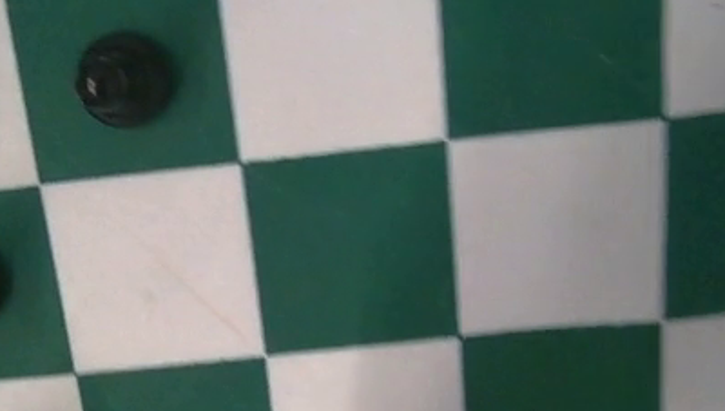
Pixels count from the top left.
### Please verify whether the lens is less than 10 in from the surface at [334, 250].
yes

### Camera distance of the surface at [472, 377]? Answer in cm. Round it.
Roughly 15 cm.

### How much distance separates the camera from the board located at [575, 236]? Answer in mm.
Somewhere near 149 mm.

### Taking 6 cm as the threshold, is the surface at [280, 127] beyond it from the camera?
yes

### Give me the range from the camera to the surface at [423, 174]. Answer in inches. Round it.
Maybe 6 in.

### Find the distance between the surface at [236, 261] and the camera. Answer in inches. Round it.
Estimated at 6 in.

